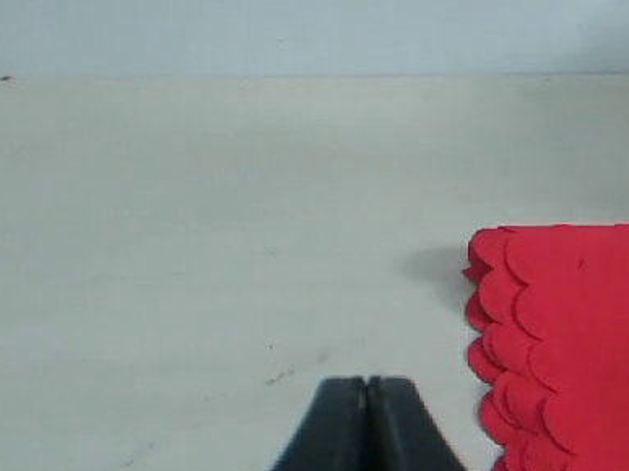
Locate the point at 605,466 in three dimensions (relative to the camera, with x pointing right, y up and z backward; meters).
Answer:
(0.126, -0.100, -0.342)

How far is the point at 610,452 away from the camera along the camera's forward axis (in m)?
0.349

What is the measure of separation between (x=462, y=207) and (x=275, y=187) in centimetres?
12.6

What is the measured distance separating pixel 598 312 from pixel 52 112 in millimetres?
438

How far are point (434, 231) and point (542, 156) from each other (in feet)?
0.411

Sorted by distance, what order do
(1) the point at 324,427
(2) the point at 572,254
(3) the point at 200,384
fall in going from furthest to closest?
1. (2) the point at 572,254
2. (3) the point at 200,384
3. (1) the point at 324,427

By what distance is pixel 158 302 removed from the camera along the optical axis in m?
0.447

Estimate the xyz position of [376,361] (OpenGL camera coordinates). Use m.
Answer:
(0.031, -0.064, -0.404)

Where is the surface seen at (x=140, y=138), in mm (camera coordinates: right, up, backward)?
(-128, 72, -600)

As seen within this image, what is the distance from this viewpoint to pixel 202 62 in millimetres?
676

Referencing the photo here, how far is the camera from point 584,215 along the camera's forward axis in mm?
504

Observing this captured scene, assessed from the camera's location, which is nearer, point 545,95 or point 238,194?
point 238,194

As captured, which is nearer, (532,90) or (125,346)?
(125,346)

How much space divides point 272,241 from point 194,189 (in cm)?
8.2

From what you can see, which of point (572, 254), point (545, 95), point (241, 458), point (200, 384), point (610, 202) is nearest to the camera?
point (241, 458)

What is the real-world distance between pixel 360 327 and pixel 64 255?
18.5 cm

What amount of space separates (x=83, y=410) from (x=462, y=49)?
438mm

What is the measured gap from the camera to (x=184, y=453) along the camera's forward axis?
36.2 centimetres

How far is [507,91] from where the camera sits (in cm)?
65.2

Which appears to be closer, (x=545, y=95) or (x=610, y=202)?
(x=610, y=202)

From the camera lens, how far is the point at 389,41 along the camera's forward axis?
0.664m

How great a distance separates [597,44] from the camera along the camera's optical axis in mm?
667

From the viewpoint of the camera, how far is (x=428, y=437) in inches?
3.77
